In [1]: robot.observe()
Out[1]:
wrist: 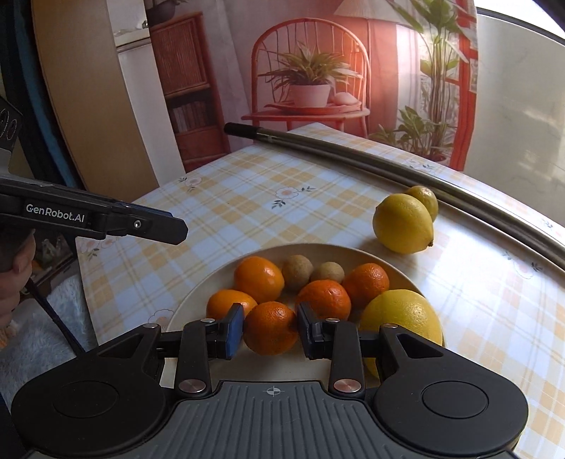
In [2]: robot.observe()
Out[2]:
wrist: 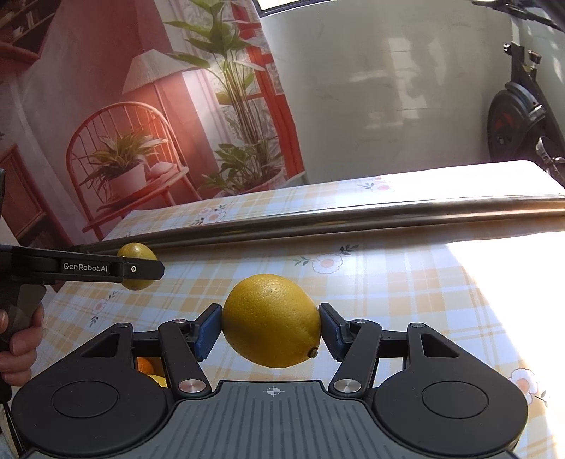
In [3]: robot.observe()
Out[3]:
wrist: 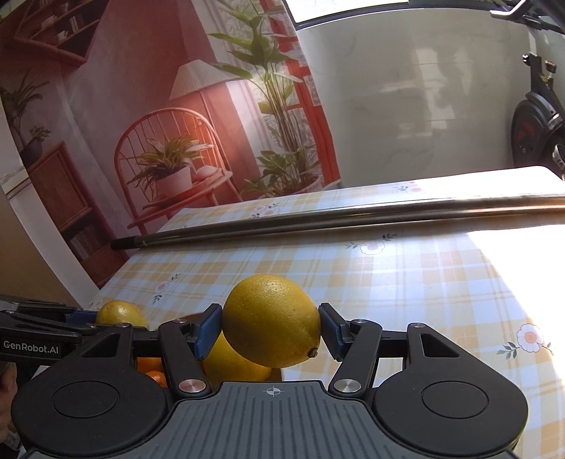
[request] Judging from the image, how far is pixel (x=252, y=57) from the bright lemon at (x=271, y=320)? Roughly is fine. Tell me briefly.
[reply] Estimated: 1078 millimetres.
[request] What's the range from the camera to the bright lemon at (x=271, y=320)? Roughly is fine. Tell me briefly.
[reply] Estimated at 118 millimetres.
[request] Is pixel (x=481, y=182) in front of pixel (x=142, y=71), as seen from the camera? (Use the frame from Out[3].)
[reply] Yes.
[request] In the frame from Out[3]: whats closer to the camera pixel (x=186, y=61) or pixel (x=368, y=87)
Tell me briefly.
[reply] Pixel (x=186, y=61) is closer to the camera.
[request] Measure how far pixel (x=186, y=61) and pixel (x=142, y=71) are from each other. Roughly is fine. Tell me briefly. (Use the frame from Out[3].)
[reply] ~170 millimetres
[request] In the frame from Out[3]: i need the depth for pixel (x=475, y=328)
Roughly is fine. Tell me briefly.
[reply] About 169 millimetres from the camera.
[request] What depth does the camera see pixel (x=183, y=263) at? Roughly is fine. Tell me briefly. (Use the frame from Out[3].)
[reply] The depth is 439 millimetres.
